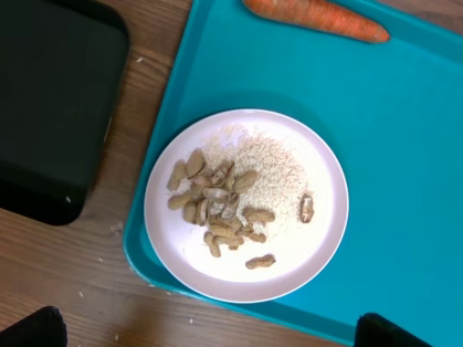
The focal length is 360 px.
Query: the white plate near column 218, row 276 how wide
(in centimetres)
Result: Roughly 18.7 centimetres.
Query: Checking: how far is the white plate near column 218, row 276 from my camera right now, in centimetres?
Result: The camera is 36.4 centimetres from the white plate near column 218, row 276.
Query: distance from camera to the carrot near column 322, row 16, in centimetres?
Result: That's 28.2 centimetres.
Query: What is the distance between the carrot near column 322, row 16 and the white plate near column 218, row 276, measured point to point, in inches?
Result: I get 9.9 inches.
